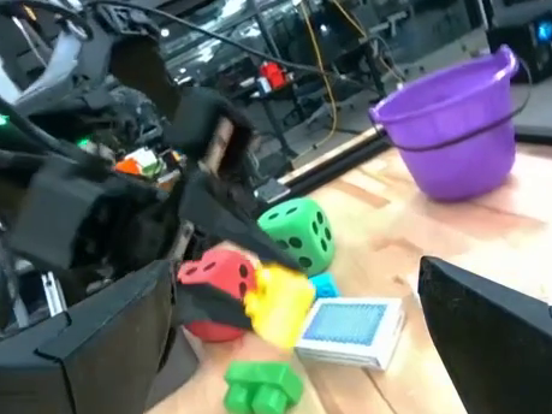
To wedge a folded napkin into the gap between the red die at (223, 270) and the blue brick at (326, 290), which side of the red die at (223, 270) should it go against, from the camera's view: right or left?
right

If the red die at (223, 270) were shoved straight away from the blue brick at (326, 290), which way would it slide in the camera's view, right or left?
left

